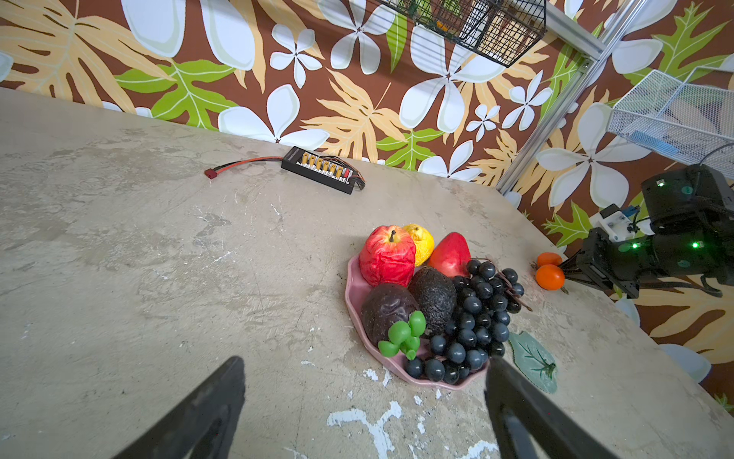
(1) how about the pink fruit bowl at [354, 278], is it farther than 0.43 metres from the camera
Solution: nope
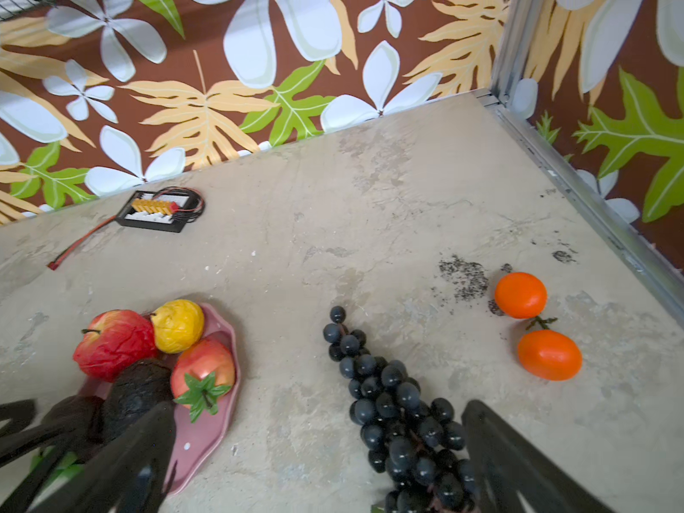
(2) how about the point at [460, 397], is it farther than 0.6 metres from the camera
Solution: nope
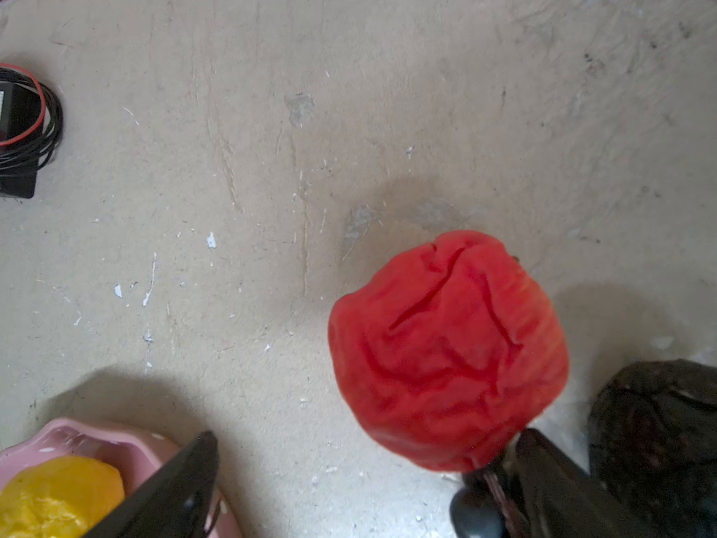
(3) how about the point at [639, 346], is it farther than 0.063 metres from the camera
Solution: yep
